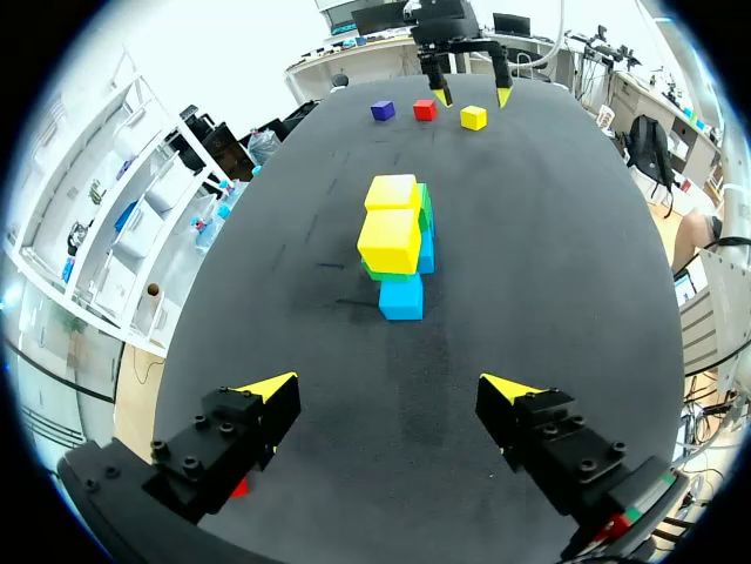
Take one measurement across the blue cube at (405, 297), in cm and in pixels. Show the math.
True size: about 3.2 cm
Opposite edges: (380, 297), (423, 297)
Size in pixels = 423 - 380 = 43 px
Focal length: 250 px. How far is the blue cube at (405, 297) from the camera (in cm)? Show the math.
Distance from the camera = focal length * true size / size in pixels = 250 * 3.2 / 43 = 18.6 cm
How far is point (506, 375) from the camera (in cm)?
16.8
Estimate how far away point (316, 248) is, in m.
0.270
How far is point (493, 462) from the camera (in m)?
0.139
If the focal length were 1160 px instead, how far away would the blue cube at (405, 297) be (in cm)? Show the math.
Distance from the camera = focal length * true size / size in pixels = 1160 * 3.2 / 43 = 86.3 cm
